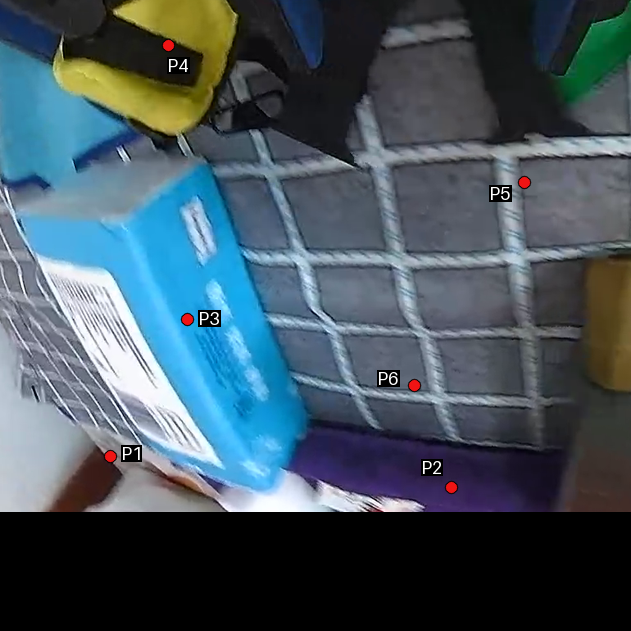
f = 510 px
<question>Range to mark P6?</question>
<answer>about 22.1 centimeters</answer>
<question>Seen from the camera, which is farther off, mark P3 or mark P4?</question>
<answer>mark P3</answer>
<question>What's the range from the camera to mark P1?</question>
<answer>about 60.4 centimeters</answer>
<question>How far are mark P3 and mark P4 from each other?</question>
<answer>about 9.8 centimeters</answer>
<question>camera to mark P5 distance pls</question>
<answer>about 14.3 centimeters</answer>
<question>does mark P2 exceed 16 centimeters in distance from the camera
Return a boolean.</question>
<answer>true</answer>
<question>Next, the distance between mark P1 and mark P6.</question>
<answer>about 54.7 centimeters</answer>
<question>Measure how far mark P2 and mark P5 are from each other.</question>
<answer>about 14.9 centimeters</answer>
